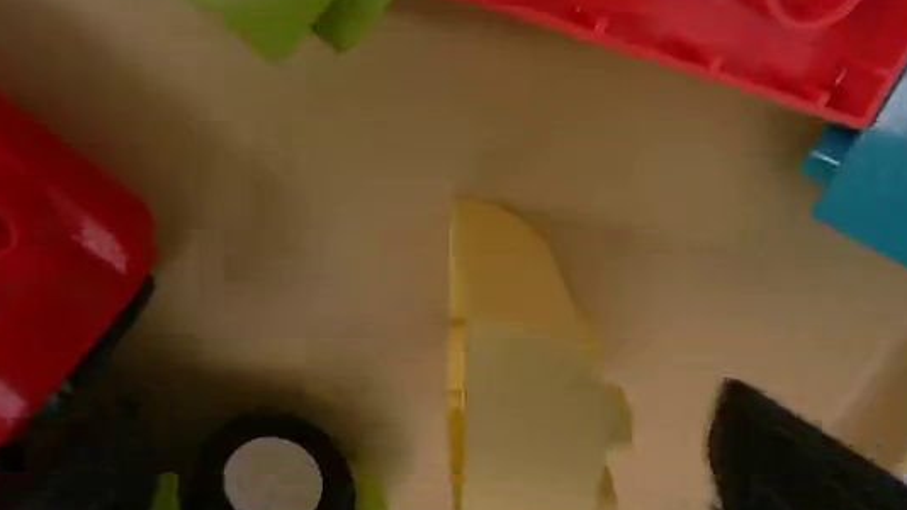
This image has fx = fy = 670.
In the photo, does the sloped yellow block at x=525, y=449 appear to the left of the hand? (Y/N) N
